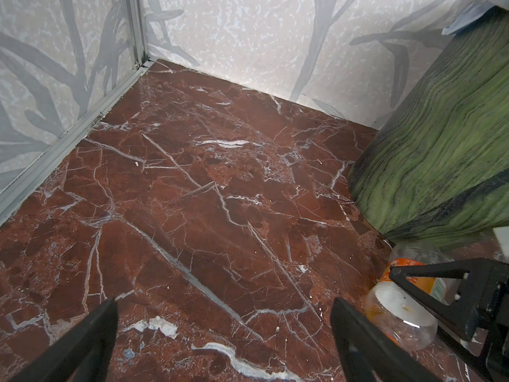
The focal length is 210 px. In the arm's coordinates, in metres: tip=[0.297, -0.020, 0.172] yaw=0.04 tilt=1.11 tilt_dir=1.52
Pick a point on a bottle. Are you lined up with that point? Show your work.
Bottle: pixel (393, 311)
Where the gripper would land if lowered straight down: (193, 341)
Error right in the picture ≈ 0.205 m
Error up in the picture ≈ 0.022 m
Picture right, in the arm's axes = (cos(yaw), sin(yaw)) = (cos(0.04), sin(0.04)) = (0.999, 0.040)
Picture up, in the arm's axes = (-sin(yaw), cos(yaw)) = (-0.040, 0.999)
Move = error right * picture right + error up * picture up = 0.205 * (0.999, 0.040) + 0.022 * (-0.040, 0.999) = (0.204, 0.030) m
Target = tip + move = (0.297, -0.020) + (0.204, 0.030) = (0.501, 0.010) m
Distance to move = sqrt(0.204^2 + 0.030^2) = 0.206 m
Lined up (within 0.02 m)? 0.206 >= 0.02, so no
